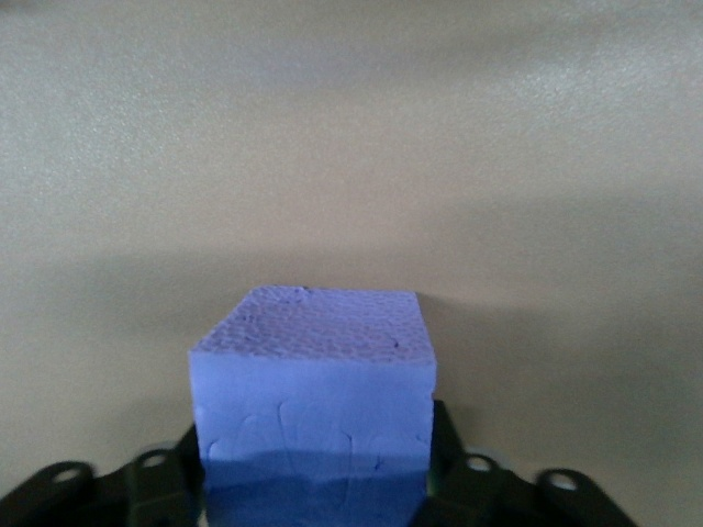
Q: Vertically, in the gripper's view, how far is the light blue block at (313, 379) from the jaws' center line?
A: Moving 0.040 m up aligns it.
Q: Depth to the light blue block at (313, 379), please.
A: 0.103 m from the camera.
